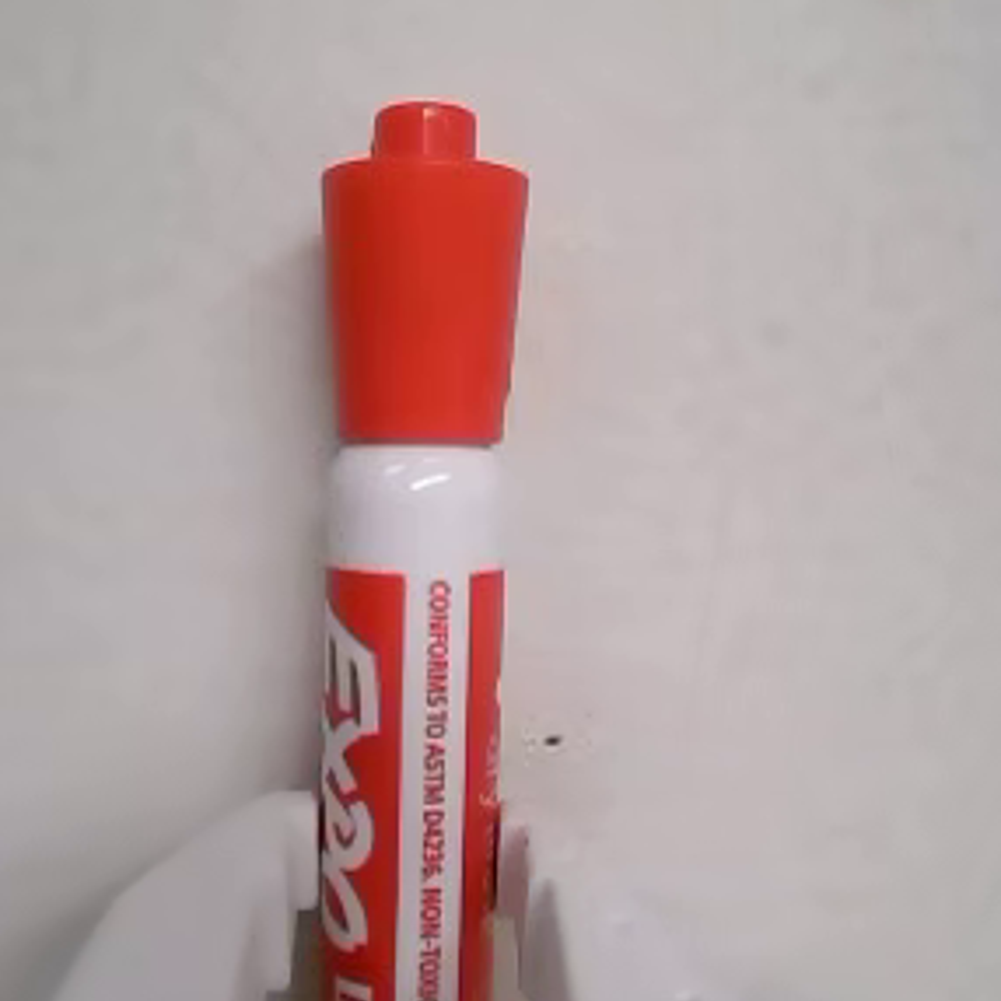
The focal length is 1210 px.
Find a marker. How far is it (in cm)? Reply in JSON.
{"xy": [418, 218], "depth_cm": 11.5}
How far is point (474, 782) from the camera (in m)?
0.134
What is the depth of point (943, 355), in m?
0.135
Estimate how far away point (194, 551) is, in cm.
13.9
